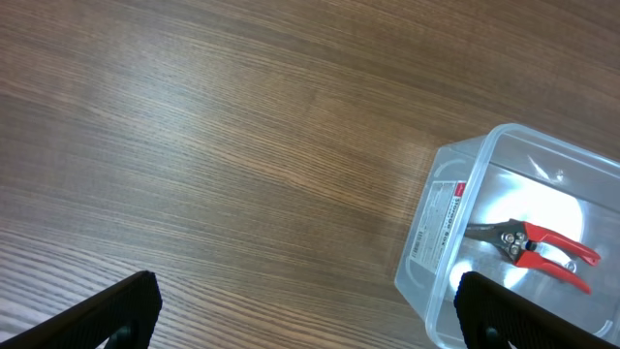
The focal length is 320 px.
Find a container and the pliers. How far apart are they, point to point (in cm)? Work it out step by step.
Container: at (511, 174), depth ≈ 35.3 cm
Pliers: at (515, 236), depth ≈ 34.2 cm
Offset in the image plane ≈ 6.8 cm
Depth offset = 35.3 − 34.2 = 1.1 cm
Straight-line distance = √(offset in the image plane² + depth offset²) = √(6.8² + 1.1²) = 6.9 cm
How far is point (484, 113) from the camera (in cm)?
34.8
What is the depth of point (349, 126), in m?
0.328
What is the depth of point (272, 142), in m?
0.318
